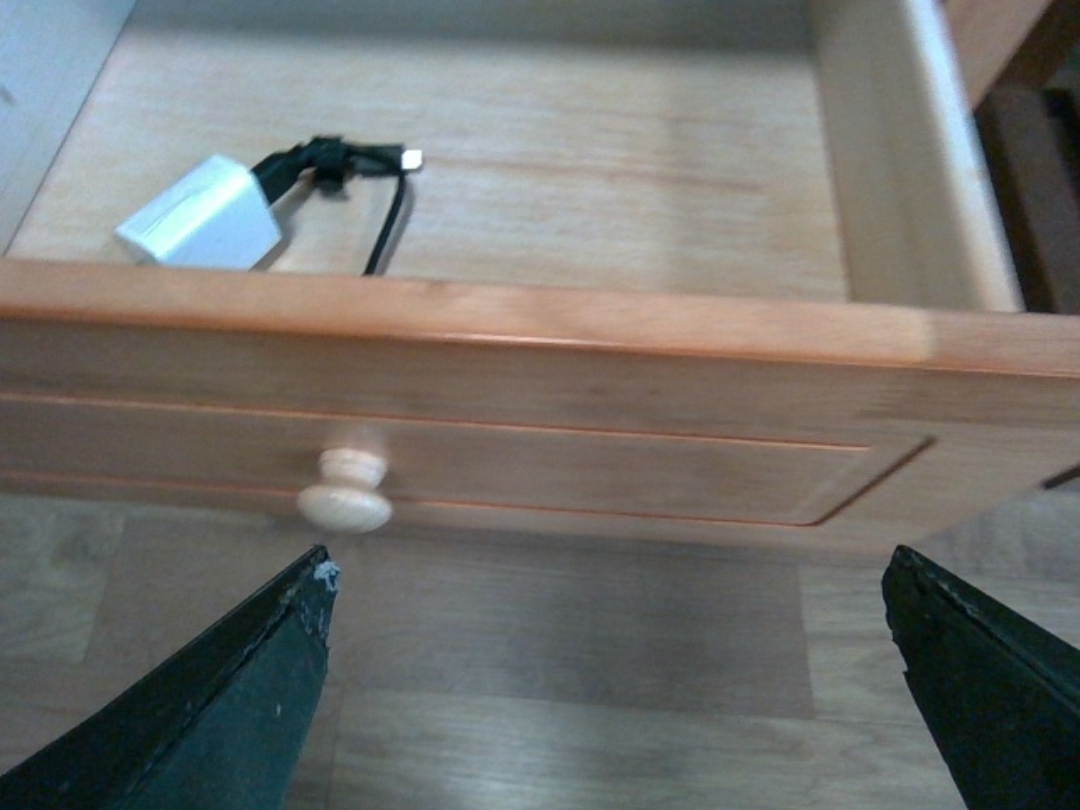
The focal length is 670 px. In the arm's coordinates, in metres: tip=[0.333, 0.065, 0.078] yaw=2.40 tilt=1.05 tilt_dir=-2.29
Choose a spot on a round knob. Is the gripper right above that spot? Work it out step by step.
Round knob: at (343, 502)
Spot straight below the gripper: (571, 746)
Error right in the image ~ -0.064 m
Error up in the image ~ 0.039 m
Image right, in the arm's axes = (cos(yaw), sin(yaw)) = (cos(2.40), sin(2.40)) = (-0.737, 0.675)
Image up, in the arm's axes = (-sin(yaw), cos(yaw)) = (-0.675, -0.737)
Move = error right * image right + error up * image up = -0.064 * (-0.737, 0.675) + 0.039 * (-0.675, -0.737) = (0.021, -0.072) m
New position = tip + move = (0.333, 0.065) + (0.021, -0.072) = (0.354, -0.007) m
Distance to move = sqrt(0.021**2 + (-0.072)**2) = 0.075 m
Lined up (within 0.02 m)? 0.075 >= 0.02, so no
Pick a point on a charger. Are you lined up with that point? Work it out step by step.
Charger: at (211, 220)
Spot straight below the gripper: (571, 746)
Error right in the image ~ -0.128 m
Error up in the image ~ 0.146 m
Image right, in the arm's axes = (cos(yaw), sin(yaw)) = (cos(2.40), sin(2.40)) = (-0.737, 0.675)
Image up, in the arm's axes = (-sin(yaw), cos(yaw)) = (-0.675, -0.737)
Move = error right * image right + error up * image up = -0.128 * (-0.737, 0.675) + 0.146 * (-0.675, -0.737) = (-0.004, -0.194) m
New position = tip + move = (0.333, 0.065) + (-0.004, -0.194) = (0.329, -0.129) m
Distance to move = sqrt((-0.004)**2 + (-0.194)**2) = 0.194 m
Lined up (within 0.02 m)? 0.194 >= 0.02, so no
